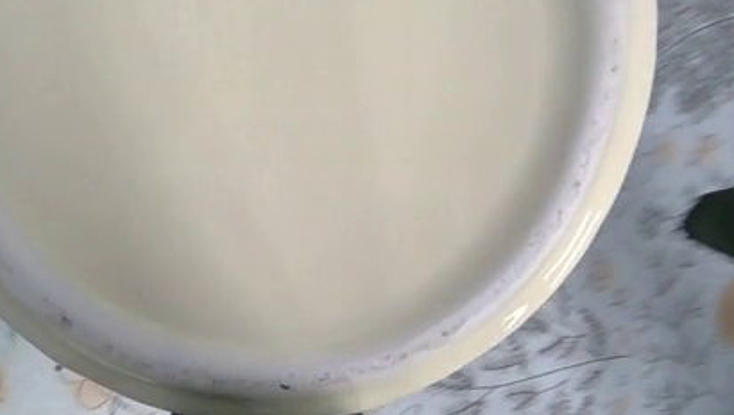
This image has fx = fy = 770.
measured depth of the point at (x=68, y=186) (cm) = 10
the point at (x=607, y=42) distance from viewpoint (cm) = 10
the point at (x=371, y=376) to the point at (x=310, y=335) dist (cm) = 1
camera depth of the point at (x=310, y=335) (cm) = 10
